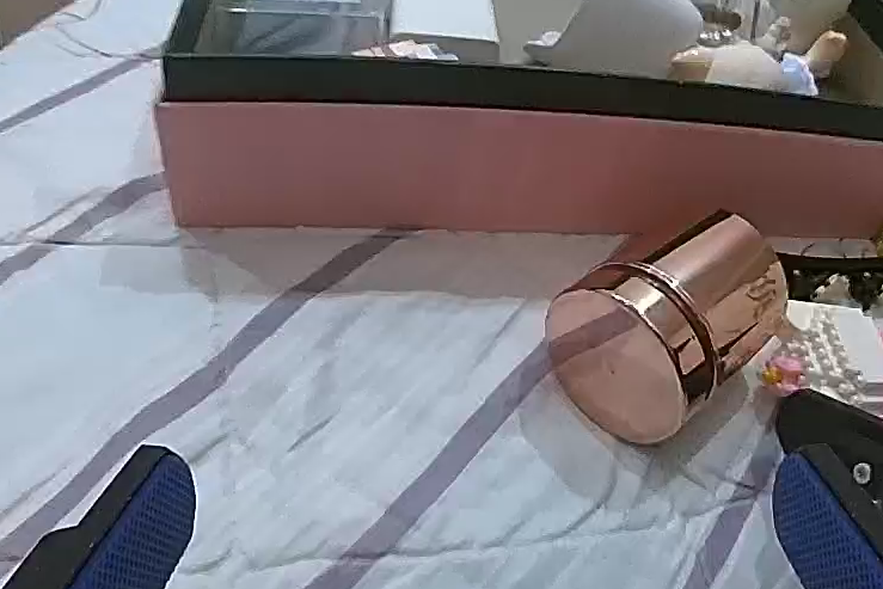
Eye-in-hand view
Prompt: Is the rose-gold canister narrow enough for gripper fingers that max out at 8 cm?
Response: yes

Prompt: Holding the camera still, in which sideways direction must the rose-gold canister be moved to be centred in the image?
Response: left

